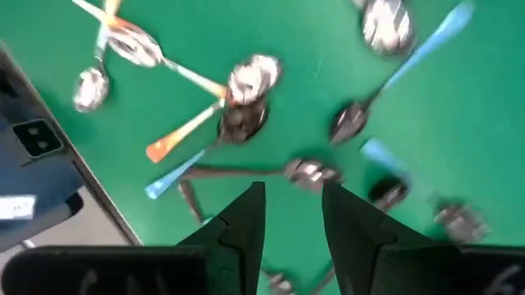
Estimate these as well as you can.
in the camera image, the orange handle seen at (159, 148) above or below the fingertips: Above.
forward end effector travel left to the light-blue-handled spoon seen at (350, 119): 18.7 cm.
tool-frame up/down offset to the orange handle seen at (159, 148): 5.9 cm down.
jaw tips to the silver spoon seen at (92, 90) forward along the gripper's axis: 20.2 cm.
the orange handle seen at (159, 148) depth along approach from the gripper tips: 20.8 cm.
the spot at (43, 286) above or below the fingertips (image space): Below.
